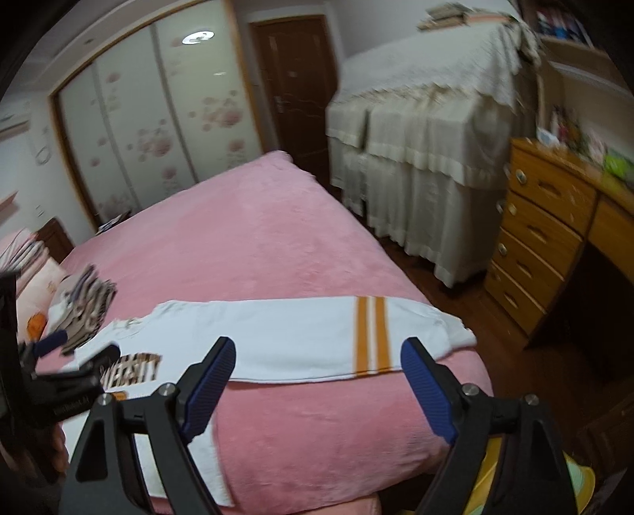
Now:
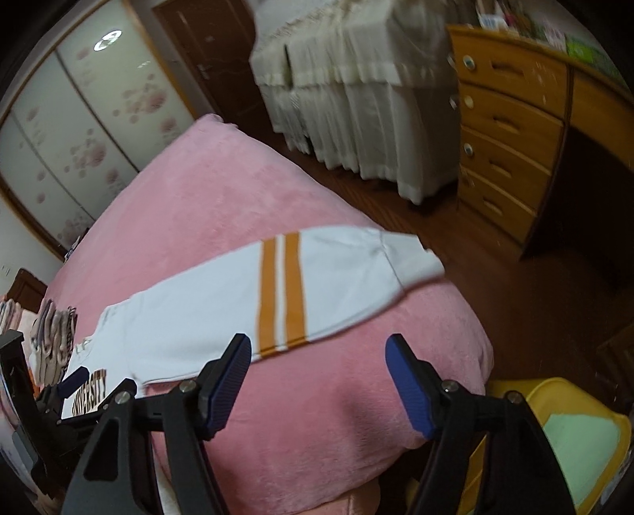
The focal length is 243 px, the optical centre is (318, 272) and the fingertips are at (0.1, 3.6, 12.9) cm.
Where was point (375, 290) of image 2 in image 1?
[436, 347]
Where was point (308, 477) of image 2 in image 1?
[365, 466]
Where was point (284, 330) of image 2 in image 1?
[374, 361]
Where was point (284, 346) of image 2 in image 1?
[374, 371]
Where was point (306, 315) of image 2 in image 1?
[390, 354]
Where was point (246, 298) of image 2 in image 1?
[344, 335]
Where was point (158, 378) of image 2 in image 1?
[239, 378]
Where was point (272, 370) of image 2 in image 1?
[361, 386]
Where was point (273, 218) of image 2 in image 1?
[362, 281]
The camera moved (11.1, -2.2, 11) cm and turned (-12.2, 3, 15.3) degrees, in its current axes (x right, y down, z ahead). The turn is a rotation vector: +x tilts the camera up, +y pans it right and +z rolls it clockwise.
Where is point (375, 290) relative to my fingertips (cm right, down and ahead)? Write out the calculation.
In image 1: (436, 347)
Lens distortion: too large to triangulate
Estimated depth ≈ 21.0 cm
Right of the camera = (x - centre x) * depth / focal length = (375 - 318) * 21.0 / 243 = 4.9 cm
Down from the camera = (y - centre y) * depth / focal length = (290 - 272) * 21.0 / 243 = 1.6 cm
Offset = (right, down, depth) - fingertips = (4.9, 1.6, 21.0) - (0.1, 3.6, 12.9) = (4.8, -2.0, 8.1) cm
Between the fingers? no
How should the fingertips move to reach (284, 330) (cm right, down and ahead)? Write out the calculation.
In image 1: (374, 361)
Lens distortion: too large to triangulate
Estimated depth ≈ 21.7 cm
Right of the camera = (x - centre x) * depth / focal length = (284 - 318) * 21.7 / 243 = -3.0 cm
Down from the camera = (y - centre y) * depth / focal length = (330 - 272) * 21.7 / 243 = 5.2 cm
Offset = (right, down, depth) - fingertips = (-3.0, 5.2, 21.7) - (0.1, 3.6, 12.9) = (-3.1, 1.6, 8.8) cm
Between the fingers? no
